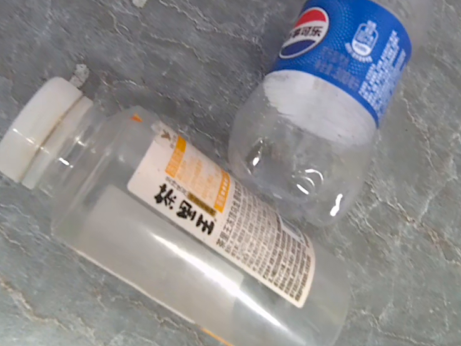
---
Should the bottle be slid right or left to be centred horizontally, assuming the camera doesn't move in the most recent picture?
right
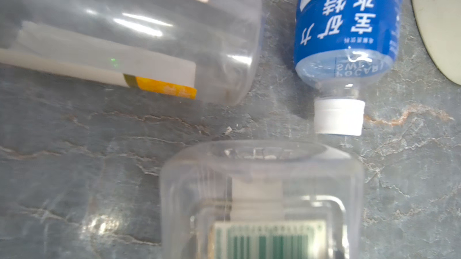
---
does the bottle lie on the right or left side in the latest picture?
right
